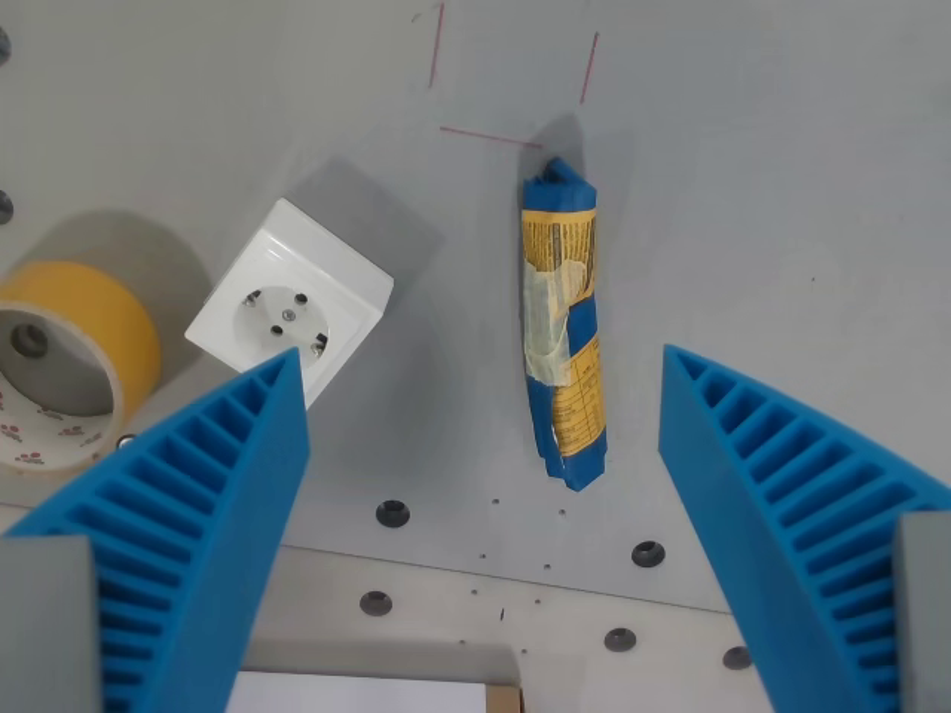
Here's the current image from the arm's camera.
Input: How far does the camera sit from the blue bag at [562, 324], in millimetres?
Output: 397 millimetres
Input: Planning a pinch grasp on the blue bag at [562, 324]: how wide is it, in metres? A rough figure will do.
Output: 0.03 metres
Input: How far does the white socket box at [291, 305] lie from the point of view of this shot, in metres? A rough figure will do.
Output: 0.39 metres
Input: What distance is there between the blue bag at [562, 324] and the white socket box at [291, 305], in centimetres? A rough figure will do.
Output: 12 centimetres
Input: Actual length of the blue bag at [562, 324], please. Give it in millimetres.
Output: 155 millimetres
